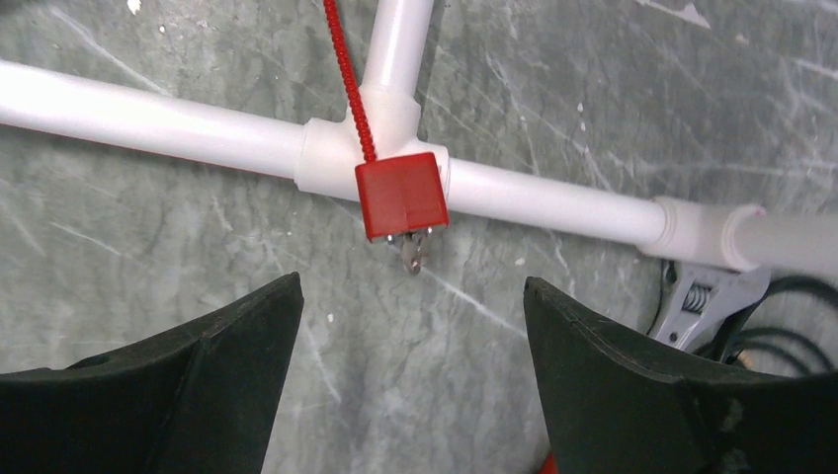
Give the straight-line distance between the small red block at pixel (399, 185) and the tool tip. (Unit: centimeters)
4.4 cm

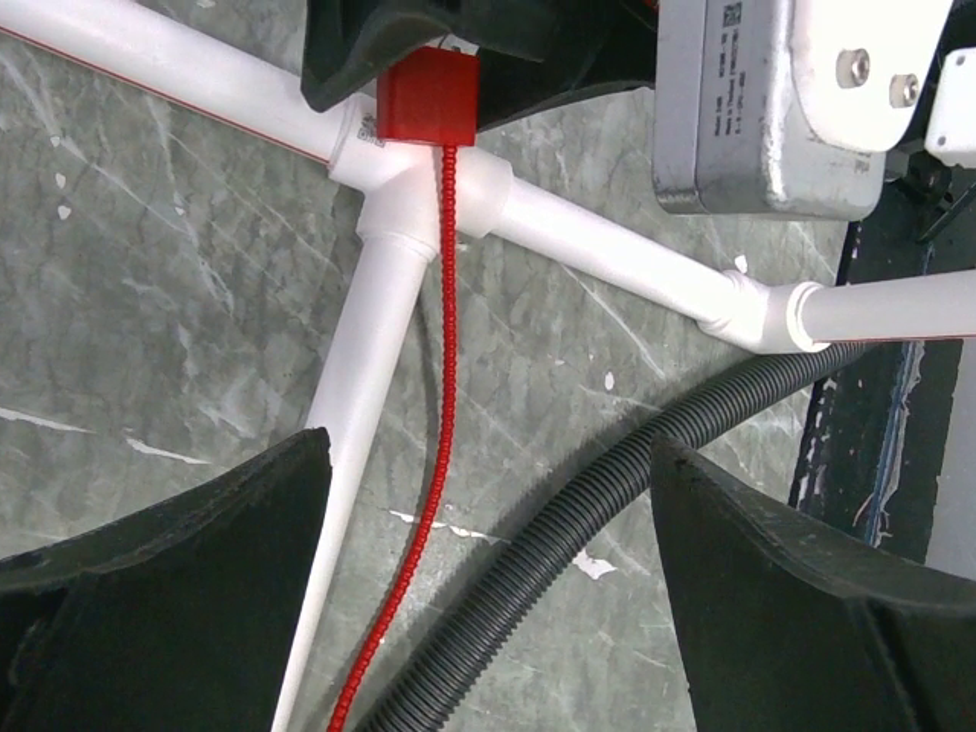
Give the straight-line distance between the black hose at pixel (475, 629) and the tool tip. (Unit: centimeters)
14.2 cm

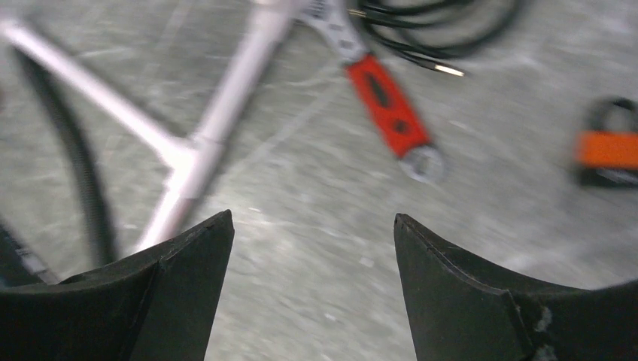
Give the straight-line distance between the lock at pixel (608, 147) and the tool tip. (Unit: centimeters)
24.5 cm

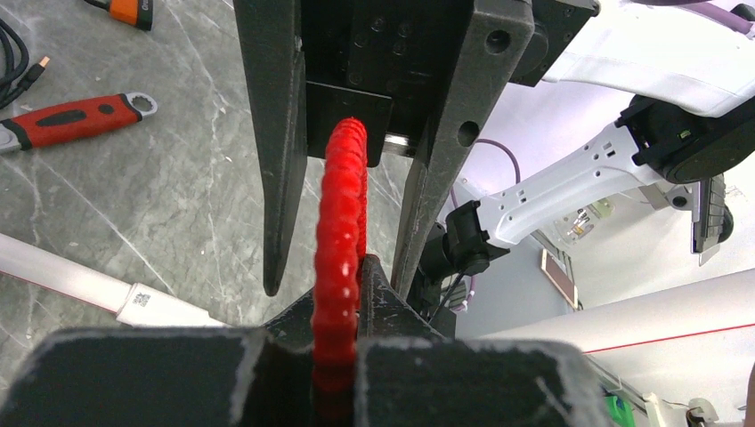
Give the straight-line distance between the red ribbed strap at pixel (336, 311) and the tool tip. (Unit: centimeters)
7.9 cm

